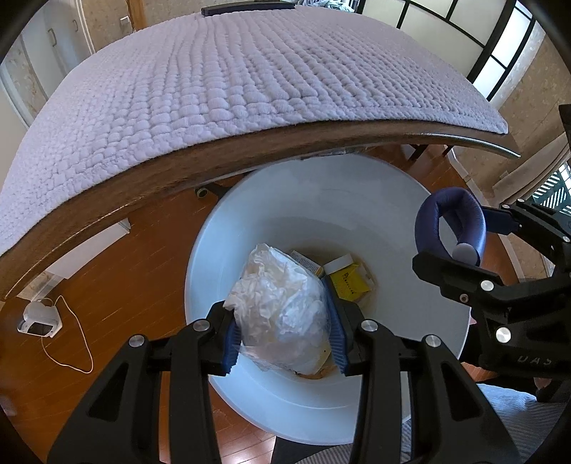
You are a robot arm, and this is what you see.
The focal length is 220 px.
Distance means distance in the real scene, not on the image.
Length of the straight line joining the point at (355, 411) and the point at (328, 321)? about 14.7 cm
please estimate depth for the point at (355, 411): about 15.1 cm
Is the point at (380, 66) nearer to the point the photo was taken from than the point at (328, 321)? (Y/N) N
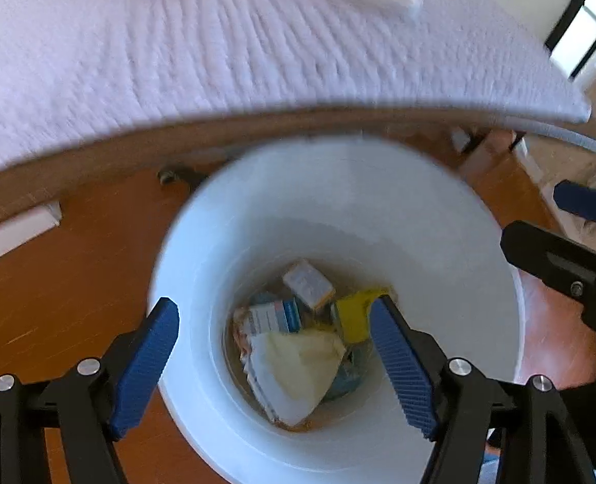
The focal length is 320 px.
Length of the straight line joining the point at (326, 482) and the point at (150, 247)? about 85.1 cm
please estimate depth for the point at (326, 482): about 17.5 cm
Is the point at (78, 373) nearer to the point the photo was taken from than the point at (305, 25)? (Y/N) Y
